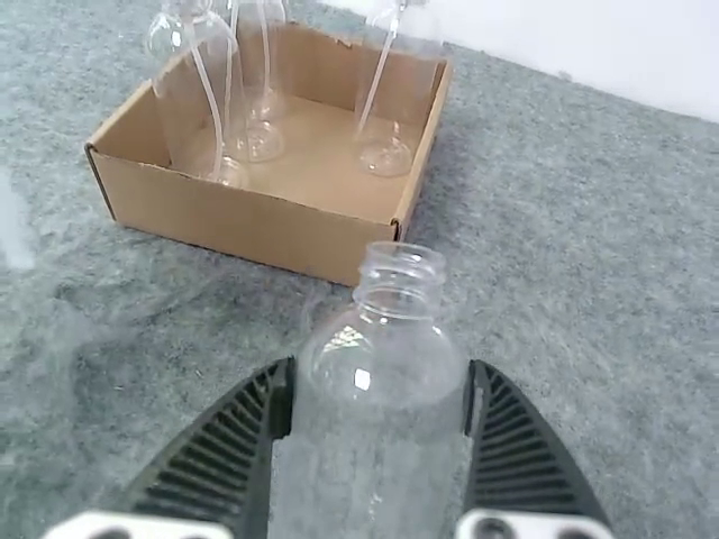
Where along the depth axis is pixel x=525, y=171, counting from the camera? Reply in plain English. Roughly 0.34 m from the viewpoint.
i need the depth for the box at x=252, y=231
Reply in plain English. Around 0.26 m.
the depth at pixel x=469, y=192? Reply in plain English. Close to 0.32 m.
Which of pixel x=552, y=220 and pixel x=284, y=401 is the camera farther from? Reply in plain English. Looks like pixel x=552, y=220.
